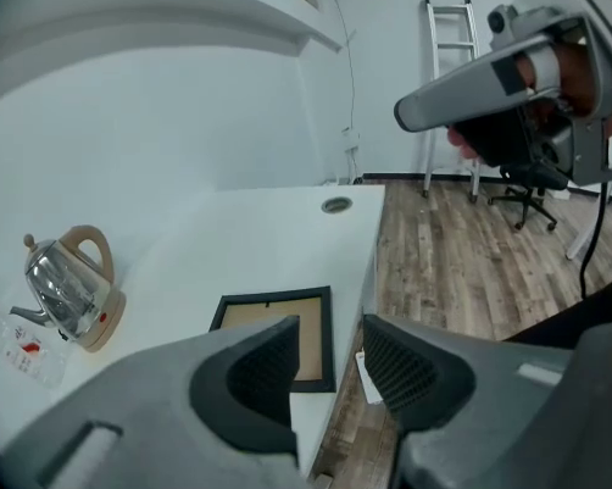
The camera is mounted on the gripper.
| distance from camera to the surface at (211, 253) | 35.7cm |
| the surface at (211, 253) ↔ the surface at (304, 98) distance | 122.7cm |
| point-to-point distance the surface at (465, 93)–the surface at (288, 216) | 35.1cm |
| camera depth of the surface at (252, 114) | 71.7cm |
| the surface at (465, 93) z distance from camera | 5.5cm |
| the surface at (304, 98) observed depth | 103.7cm |
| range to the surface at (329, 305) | 20.9cm |
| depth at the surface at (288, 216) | 38.5cm |
